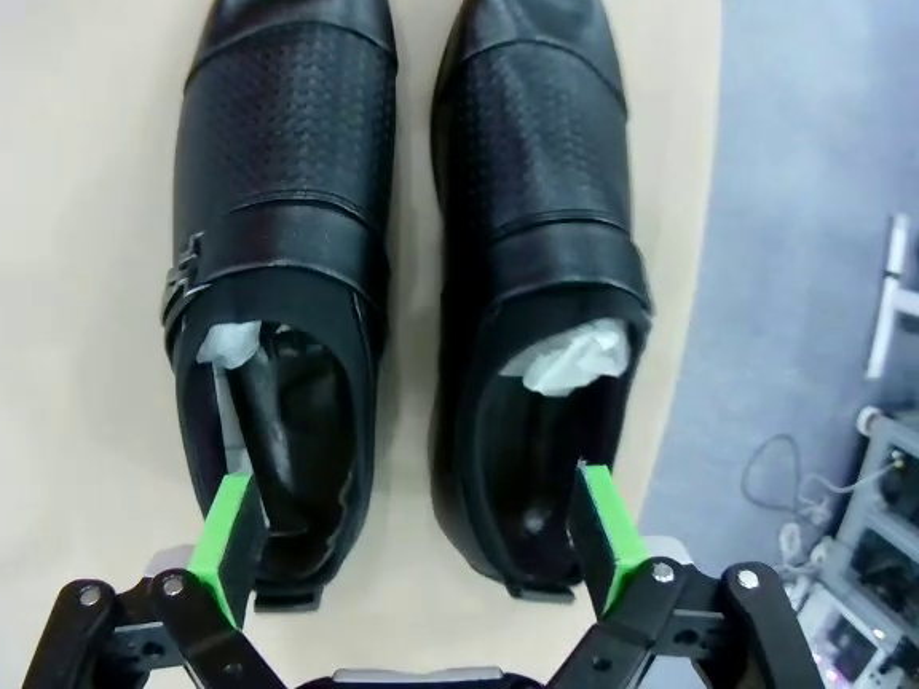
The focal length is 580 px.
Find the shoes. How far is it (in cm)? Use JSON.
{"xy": [283, 243], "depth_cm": 16.1}
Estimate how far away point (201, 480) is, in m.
0.187
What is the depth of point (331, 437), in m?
0.199
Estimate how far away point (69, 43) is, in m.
0.213
